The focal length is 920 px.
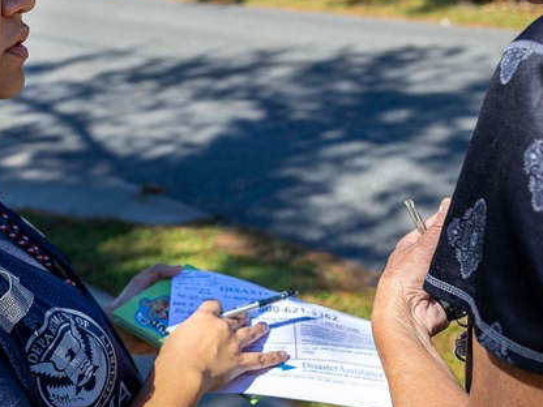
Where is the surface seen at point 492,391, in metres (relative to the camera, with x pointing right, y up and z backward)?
(0.25, -0.21, -1.05)

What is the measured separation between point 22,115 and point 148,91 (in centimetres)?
143

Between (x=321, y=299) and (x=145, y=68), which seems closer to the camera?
(x=321, y=299)

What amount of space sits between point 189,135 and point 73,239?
2679 millimetres

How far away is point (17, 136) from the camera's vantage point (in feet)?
26.5

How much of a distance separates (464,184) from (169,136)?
22.6ft

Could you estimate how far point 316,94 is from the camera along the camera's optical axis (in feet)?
29.6

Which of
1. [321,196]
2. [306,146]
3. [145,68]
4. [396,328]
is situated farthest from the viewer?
[145,68]

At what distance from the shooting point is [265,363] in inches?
64.5

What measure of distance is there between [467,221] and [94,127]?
24.5 ft

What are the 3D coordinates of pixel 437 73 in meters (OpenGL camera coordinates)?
(1.71, 1.34, -9.62)

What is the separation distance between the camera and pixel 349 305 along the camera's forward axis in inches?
168

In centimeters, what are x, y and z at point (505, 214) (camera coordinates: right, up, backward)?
(25, -1, -99)

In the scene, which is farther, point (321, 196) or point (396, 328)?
point (321, 196)

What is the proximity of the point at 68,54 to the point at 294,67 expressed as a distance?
3515 mm

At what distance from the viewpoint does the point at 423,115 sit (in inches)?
312

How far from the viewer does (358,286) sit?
4.60 m

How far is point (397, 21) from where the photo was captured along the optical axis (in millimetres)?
13665

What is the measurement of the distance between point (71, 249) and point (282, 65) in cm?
593

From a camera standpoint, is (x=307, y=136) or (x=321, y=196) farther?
(x=307, y=136)

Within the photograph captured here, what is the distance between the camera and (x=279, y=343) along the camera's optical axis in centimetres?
171

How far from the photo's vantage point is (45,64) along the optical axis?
11.6 m

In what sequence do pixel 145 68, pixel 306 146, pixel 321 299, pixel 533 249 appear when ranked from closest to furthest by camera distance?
pixel 533 249 → pixel 321 299 → pixel 306 146 → pixel 145 68
